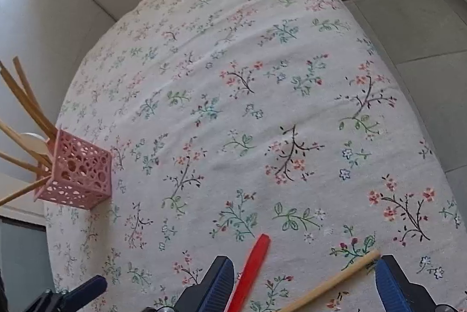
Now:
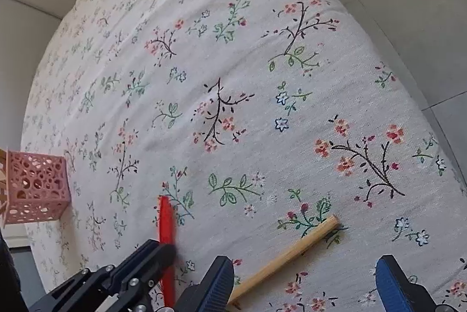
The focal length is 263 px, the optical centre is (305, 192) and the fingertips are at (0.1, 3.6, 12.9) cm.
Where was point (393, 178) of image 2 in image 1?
[423, 227]
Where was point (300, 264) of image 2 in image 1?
[344, 285]
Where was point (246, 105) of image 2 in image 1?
[316, 153]
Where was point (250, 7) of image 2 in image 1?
[326, 69]
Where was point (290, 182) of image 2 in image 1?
[345, 219]
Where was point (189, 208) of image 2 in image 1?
[251, 227]
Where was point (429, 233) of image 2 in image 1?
[444, 269]
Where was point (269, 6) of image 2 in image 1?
[342, 73]
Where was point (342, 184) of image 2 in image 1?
[385, 227]
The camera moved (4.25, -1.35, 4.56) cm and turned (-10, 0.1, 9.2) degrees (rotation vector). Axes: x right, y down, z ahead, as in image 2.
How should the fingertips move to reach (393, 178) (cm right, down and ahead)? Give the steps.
Same point in image 1: (423, 227)
Lens distortion: too large to triangulate
Estimated depth ≈ 15.0 cm
Right of the camera ≈ 5.2 cm
Down from the camera ≈ -0.8 cm
Offset = (right, down, depth) - fingertips = (5.2, -0.8, 15.0) - (0.1, 3.6, 12.9) = (5.1, -4.4, 2.1) cm
Between the fingers? no
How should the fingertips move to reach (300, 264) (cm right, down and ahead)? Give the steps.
Same point in image 1: (344, 285)
Lens distortion: small
Corrected for the turn = (344, 285) rotated by (10, -0.1, -9.2) degrees = (352, 229)
Disparity in x = 352 - 300 = 52 px
Pixels from centre = 352 - 305 = 47 px
Depth = (focal length × move right - pixels from centre × move ahead) / disparity = (263 × 4.25 - 47 × 4.56) / 52 = (1117.75 - 214.32) / 52 = 903.43 / 52 = 17.4 cm
Right of the camera ≈ -0.4 cm
Down from the camera ≈ 4.9 cm
Offset = (right, down, depth) - fingertips = (-0.4, 4.9, 17.4) - (0.1, 3.6, 12.9) = (-0.5, 1.3, 4.5) cm
Between the fingers? no
